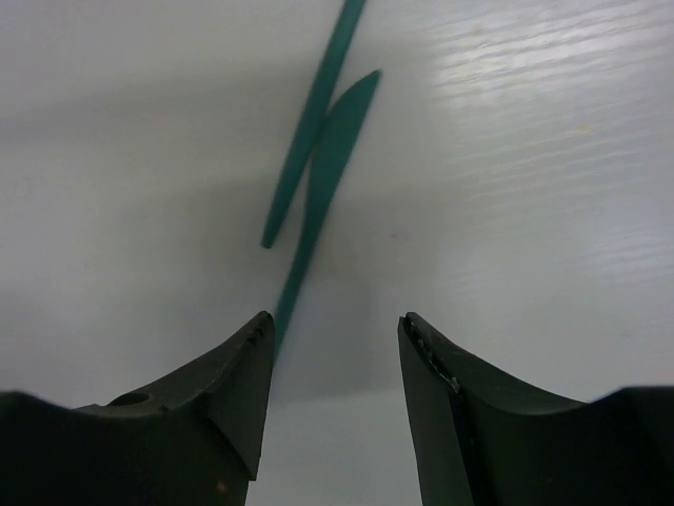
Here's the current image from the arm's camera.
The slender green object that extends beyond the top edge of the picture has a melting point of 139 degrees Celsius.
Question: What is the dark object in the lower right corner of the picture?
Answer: A gripper finger

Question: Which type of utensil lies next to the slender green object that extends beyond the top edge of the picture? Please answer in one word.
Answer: Knife

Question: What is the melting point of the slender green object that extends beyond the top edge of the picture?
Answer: Its melting point is 139 degrees Celsius.

Question: How far off is the surface at (x=348, y=187) from whoever took this picture? Reply in plain English.
Answer: I'd say 0.166 meters.

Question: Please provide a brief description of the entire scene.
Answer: Two slender teal-green objects, one of them a knife, lie close together on a pale surface. Two dark gripper fingers extend into view from the lower left and lower right. The lighting is dim, and faint streaks are visible on the surface at the upper right.

Question: What's the range from the camera to the knife @ (x=335, y=138)? Reply in plain English.
Answer: Around 0.159 meters.

